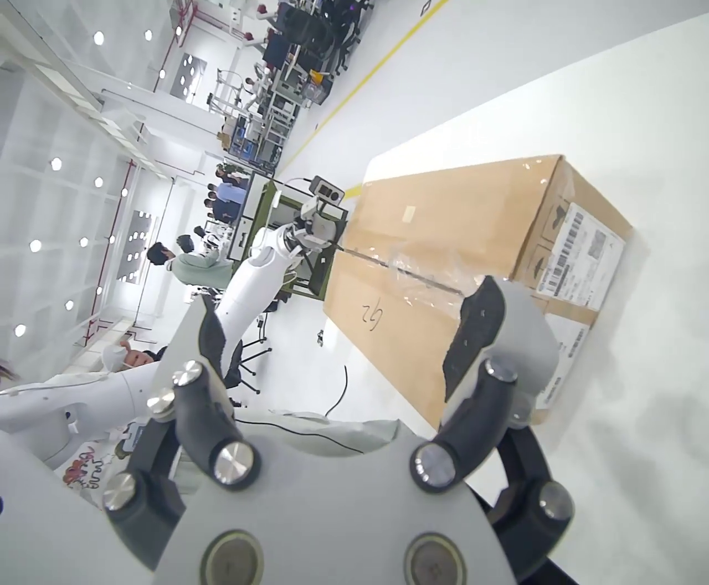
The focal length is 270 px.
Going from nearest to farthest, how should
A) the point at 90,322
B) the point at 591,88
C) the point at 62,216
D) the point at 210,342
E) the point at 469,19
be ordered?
the point at 210,342, the point at 591,88, the point at 469,19, the point at 62,216, the point at 90,322

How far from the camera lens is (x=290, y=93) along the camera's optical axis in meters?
4.444

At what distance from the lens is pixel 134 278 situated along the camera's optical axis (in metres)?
5.501

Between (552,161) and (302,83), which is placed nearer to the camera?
(552,161)

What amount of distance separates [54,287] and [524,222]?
6.383m

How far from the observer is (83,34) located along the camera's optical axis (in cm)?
310.8

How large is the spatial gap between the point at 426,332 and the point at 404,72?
8.904ft

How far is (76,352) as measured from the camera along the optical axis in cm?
485.8

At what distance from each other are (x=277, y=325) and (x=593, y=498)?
3378mm

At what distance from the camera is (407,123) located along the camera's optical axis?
76.85 inches

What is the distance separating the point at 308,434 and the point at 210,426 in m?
0.939

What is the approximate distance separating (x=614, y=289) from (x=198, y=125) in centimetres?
608.2

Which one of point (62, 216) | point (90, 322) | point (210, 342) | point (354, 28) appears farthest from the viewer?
point (90, 322)

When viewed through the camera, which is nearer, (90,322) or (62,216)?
(62,216)

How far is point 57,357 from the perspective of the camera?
4.395 meters

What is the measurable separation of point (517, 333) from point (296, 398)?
255.0 cm

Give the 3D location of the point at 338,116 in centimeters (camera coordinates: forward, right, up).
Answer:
(341.8, -9.3, 219.5)

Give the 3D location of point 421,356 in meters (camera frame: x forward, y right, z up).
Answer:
(0.270, 0.077, -0.076)

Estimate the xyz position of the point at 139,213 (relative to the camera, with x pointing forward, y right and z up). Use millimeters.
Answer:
(5386, -4312, 1458)

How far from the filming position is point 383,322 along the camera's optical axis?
1.110 ft

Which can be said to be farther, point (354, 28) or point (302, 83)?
point (302, 83)

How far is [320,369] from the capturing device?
210.6cm

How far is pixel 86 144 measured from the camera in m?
4.218
